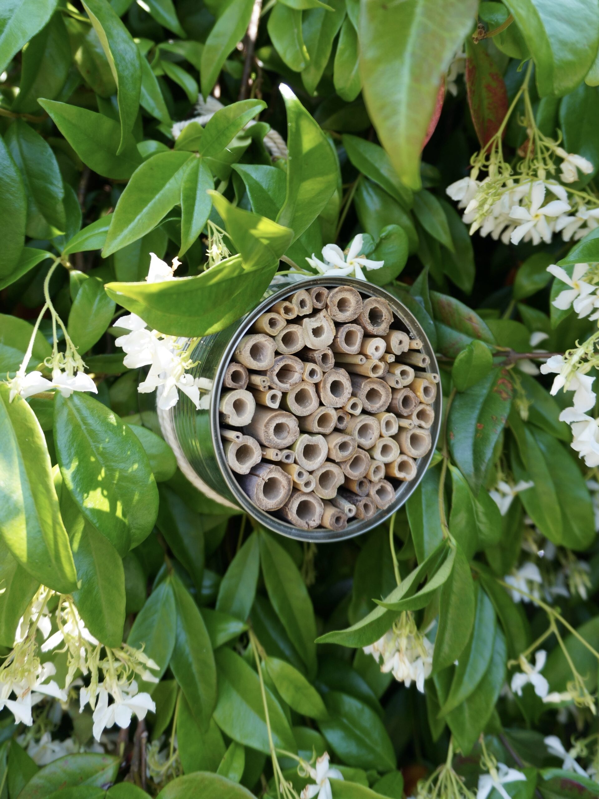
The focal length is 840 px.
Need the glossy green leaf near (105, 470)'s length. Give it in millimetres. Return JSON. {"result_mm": 54}
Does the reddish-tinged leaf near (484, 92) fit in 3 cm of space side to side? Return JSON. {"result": true}
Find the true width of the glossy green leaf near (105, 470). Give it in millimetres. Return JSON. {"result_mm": 28}
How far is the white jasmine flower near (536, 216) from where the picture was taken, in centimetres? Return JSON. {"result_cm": 33.7}
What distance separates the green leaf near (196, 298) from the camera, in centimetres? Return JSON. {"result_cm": 24.3}
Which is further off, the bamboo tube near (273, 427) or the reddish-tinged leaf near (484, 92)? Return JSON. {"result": "reddish-tinged leaf"}
